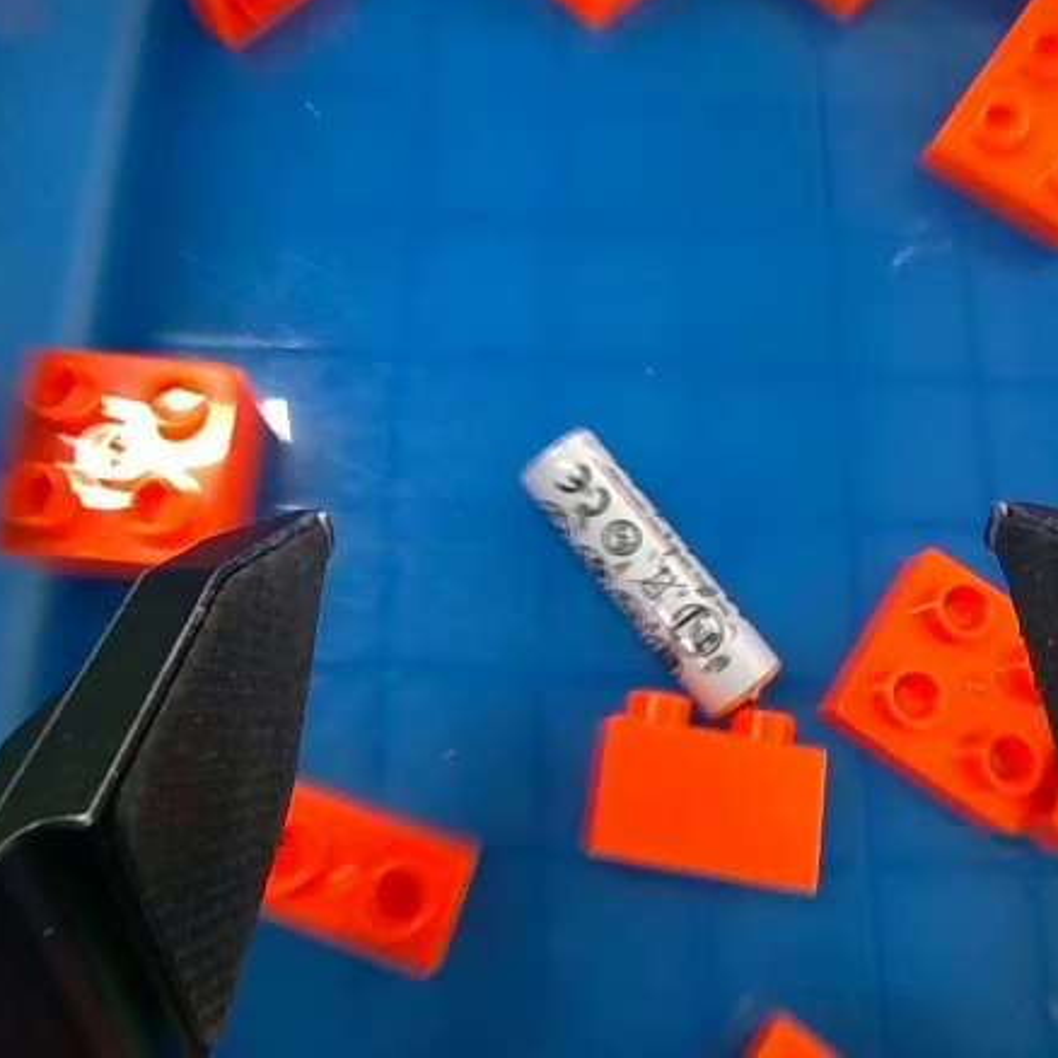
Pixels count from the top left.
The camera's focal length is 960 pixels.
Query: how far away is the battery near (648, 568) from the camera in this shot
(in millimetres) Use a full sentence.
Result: Measured from the camera, the battery near (648, 568) is 147 millimetres away.
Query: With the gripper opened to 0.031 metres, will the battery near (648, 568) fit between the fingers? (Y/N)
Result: Y
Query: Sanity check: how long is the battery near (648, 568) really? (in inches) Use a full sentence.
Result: The span of the battery near (648, 568) along its longest direction is 2 inches.
